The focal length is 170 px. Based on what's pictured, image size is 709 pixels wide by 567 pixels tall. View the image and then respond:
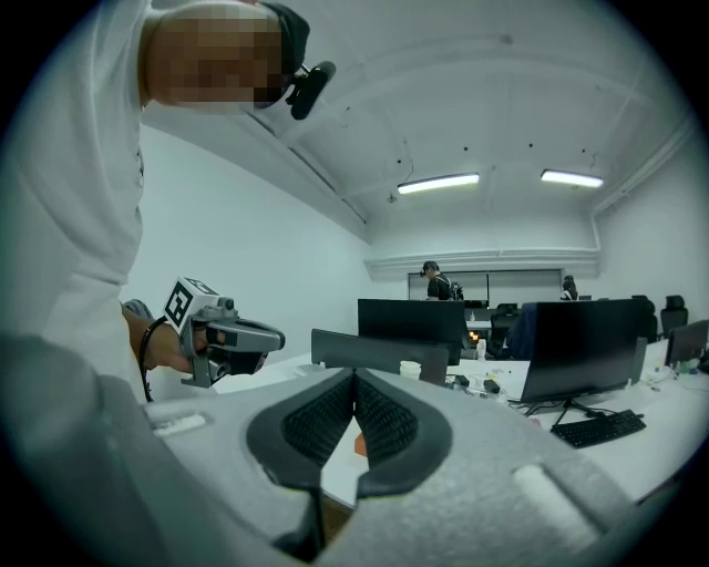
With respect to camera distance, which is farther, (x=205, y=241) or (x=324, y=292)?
(x=324, y=292)

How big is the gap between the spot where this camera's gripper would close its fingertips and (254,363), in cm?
21.8

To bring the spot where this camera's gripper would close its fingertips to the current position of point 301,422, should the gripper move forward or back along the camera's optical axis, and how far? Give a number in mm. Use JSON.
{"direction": "back", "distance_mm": 48}

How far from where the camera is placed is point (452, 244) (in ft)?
10.61

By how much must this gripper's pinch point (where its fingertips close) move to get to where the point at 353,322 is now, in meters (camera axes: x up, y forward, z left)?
(-0.723, 3.041, 0.083)

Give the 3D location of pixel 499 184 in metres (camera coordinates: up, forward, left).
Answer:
(1.898, 2.376, -2.711)

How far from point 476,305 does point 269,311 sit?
3.84 metres

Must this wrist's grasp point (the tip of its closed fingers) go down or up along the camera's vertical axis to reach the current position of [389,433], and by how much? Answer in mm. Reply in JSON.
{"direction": "down", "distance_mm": 22}

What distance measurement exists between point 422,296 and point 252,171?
388.5 centimetres

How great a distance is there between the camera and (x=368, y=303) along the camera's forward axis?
3.353 ft

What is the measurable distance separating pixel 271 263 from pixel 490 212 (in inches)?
162.65

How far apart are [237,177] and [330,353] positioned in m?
1.87

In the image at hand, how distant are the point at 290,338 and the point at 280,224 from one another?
1364 millimetres

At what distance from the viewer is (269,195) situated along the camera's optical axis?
168.4cm

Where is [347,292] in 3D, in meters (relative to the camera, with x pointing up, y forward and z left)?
(-0.191, 3.017, 0.206)

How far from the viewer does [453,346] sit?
2.680 ft

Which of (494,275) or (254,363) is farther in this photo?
(494,275)

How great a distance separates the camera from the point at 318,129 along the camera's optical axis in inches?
72.18

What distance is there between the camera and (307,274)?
219.0cm

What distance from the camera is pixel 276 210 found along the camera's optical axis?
177.6cm

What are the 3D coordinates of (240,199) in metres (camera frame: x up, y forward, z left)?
(0.829, 1.371, 1.180)

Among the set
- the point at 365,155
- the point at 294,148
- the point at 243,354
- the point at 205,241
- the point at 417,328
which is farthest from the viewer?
the point at 365,155

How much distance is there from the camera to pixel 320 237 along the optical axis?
2479 mm

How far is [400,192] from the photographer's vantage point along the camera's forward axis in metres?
2.39

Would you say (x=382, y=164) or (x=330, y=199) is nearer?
(x=382, y=164)

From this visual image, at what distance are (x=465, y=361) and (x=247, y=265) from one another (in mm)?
2090

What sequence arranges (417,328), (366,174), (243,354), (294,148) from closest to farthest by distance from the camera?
(243,354) → (417,328) → (294,148) → (366,174)
